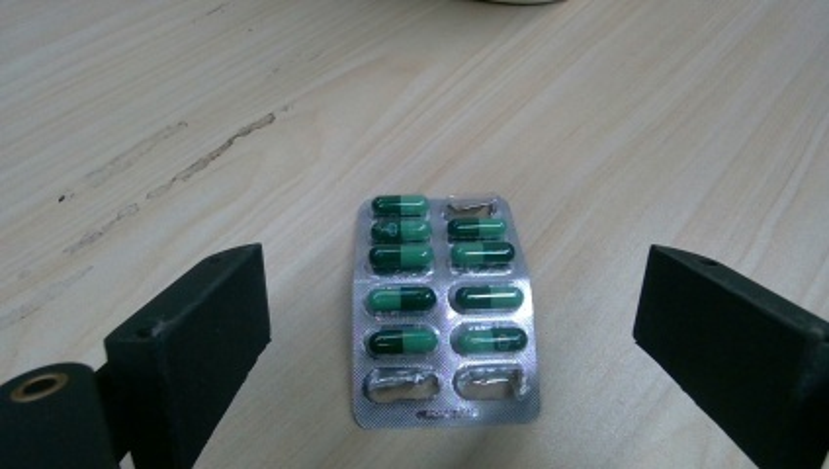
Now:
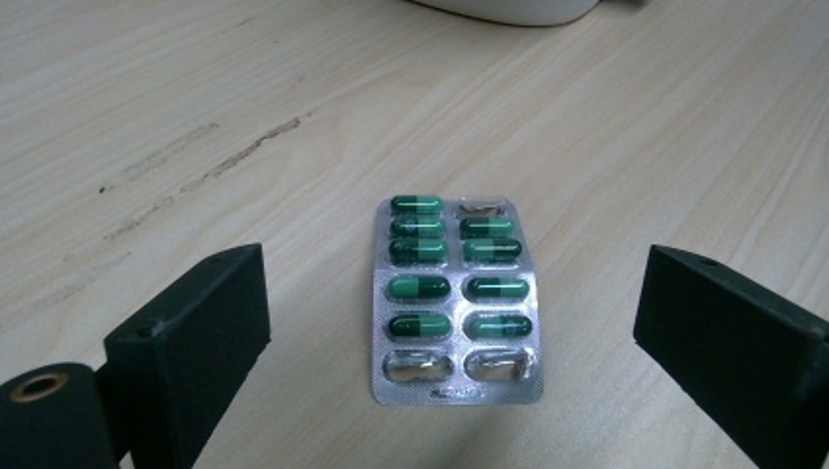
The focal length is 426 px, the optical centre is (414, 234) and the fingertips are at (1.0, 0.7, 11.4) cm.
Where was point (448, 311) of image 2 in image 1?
[435, 324]
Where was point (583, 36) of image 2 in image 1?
[581, 13]
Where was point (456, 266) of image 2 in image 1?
[444, 273]
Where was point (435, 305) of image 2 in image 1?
[420, 318]
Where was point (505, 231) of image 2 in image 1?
[497, 232]
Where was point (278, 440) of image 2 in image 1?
out of view
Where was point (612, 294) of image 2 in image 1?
[616, 297]
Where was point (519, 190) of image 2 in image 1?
[513, 185]
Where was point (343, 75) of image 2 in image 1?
[321, 64]
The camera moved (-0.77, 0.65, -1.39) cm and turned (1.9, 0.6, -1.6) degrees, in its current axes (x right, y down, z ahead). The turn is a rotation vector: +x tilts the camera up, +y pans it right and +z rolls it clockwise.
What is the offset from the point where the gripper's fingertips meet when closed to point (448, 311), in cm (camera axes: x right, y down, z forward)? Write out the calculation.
Same point in image 1: (435, 324)
Lens distortion: small
Without the rotation = (435, 324) rotated by (-1.9, -0.6, 1.6) degrees = (428, 339)
Disparity in y = 339 - 311 = 28 px
Pixels from centre = 339 - 234 = 105 px
Depth = (focal length * move down - pixels from centre * move ahead) / disparity = (426 * 0.65 - 105 * (-1.39)) / 28 = (276.9 - (-145.95)) / 28 = 422.85 / 28 = 15.1 cm
Right of the camera = (x - centre x) * depth / focal length = (448 - 414) * 15.1 / 426 = 1.2 cm
Down from the camera = (y - centre y) * depth / focal length = (311 - 234) * 15.1 / 426 = 2.7 cm
Offset = (right, down, depth) - fingertips = (1.2, 2.7, 15.1) - (1.0, 0.7, 11.4) = (0.2, 2.0, 3.7) cm
Between the fingers? no
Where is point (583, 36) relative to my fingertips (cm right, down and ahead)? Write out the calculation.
Same point in image 1: (581, 13)
Lens distortion: small
Without the rotation = (581, 13) rotated by (-1.9, -0.6, 1.6) degrees = (579, 36)
Disparity in x = 579 - 583 = -4 px, too small to triangulate
Depth by eye ~ 24.5 cm
Right of the camera ~ 9.8 cm
Down from the camera ~ -11.6 cm
Offset = (right, down, depth) - fingertips = (9.8, -11.6, 24.5) - (1.0, 0.7, 11.4) = (8.8, -12.3, 13.1) cm
Between the fingers? no
